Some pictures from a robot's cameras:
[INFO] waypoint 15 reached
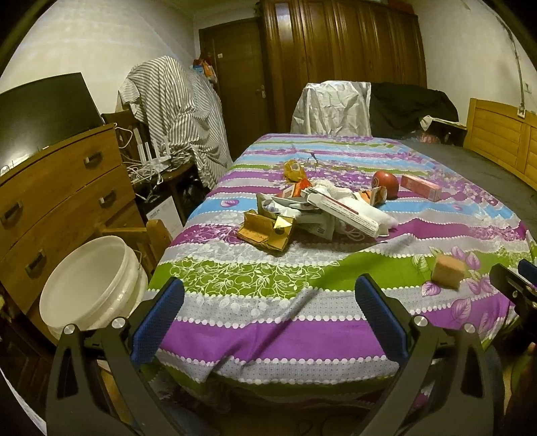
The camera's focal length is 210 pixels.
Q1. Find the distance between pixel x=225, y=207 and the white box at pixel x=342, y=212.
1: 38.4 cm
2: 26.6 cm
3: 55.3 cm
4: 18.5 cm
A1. 2

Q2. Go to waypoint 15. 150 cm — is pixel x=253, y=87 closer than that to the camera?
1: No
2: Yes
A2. 1

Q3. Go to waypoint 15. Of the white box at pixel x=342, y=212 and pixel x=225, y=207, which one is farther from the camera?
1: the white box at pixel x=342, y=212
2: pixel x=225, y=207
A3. 2

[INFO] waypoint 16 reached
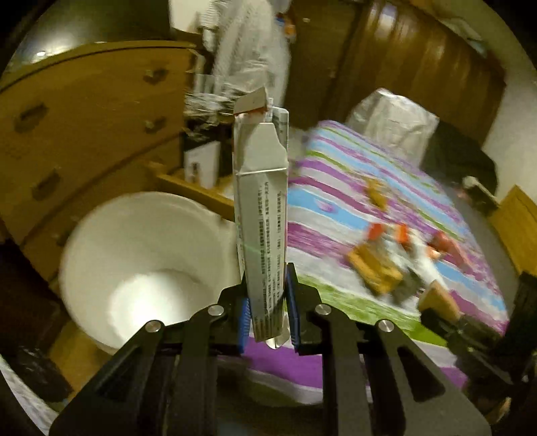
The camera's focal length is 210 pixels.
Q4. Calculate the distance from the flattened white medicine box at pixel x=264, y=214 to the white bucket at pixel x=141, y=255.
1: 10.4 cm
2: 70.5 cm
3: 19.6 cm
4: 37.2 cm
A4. 4

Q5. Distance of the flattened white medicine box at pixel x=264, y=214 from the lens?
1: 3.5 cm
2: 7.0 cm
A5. 2

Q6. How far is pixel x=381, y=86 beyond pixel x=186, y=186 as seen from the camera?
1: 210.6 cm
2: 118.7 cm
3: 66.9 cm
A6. 2

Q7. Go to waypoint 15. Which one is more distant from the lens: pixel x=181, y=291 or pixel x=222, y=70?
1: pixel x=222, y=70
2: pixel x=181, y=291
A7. 1

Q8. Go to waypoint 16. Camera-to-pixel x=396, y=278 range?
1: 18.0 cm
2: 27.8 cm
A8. 2

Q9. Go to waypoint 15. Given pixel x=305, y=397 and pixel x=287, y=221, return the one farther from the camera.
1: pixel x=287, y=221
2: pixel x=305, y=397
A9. 1

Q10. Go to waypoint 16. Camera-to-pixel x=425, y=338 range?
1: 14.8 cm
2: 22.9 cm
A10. 2

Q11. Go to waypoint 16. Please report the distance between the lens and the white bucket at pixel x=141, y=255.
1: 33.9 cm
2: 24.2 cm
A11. 1

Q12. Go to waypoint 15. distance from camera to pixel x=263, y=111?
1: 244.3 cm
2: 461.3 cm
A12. 1

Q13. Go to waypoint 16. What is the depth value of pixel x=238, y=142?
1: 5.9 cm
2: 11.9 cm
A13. 1

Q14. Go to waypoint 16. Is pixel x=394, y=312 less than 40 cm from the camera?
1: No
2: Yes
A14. 2

